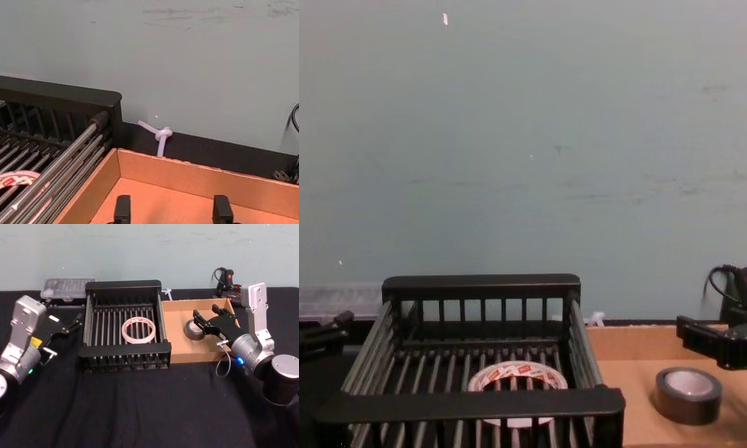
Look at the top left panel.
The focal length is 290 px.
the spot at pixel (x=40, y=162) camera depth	348 mm
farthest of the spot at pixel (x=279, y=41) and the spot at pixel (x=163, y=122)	The spot at pixel (x=163, y=122)
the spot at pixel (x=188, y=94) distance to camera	379 mm
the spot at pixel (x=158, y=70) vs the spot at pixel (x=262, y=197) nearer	The spot at pixel (x=262, y=197)
